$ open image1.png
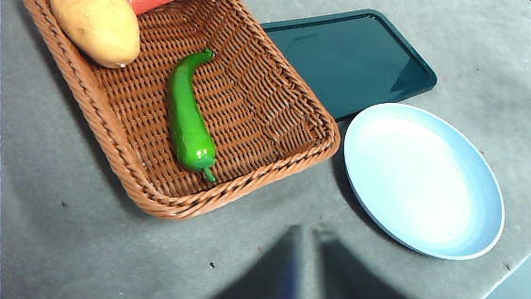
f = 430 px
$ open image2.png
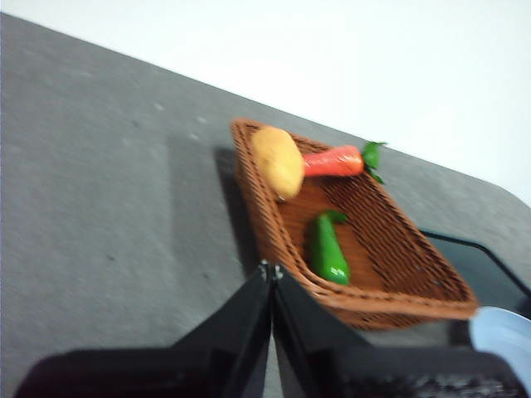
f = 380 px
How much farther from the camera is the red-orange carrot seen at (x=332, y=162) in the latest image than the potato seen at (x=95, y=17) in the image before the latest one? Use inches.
4.5 inches.
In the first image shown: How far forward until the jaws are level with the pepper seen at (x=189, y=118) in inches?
About 9.5 inches.
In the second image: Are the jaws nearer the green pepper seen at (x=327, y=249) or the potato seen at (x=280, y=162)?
The green pepper.
